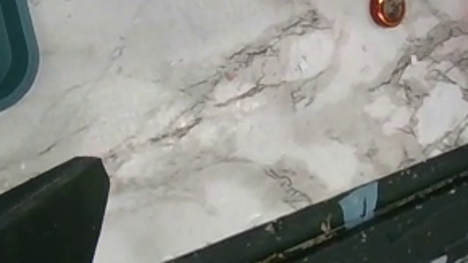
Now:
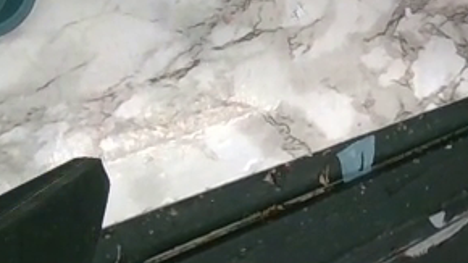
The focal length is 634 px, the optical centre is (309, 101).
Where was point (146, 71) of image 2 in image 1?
[147, 131]
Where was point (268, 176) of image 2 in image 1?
[269, 226]
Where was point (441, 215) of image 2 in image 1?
[443, 259]
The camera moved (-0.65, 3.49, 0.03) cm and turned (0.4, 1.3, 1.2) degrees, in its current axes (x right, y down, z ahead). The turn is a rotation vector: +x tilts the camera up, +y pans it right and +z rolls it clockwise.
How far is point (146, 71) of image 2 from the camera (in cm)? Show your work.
In image 1: (147, 131)
Lens distortion: small
Corrected for the turn = (147, 131) rotated by (-0.4, -1.3, -1.2) degrees = (132, 139)
Parallax in y = 139 - 71 = 68 px
Pixels from centre = 139 - 101 = 38 px
Depth = (focal length * move down - pixels from centre * move ahead) / parallax = (634 * 3.49 - 38 * 0.03) / 68 = (2212.66 - 1.14) / 68 = 2211.52 / 68 = 32.5 cm
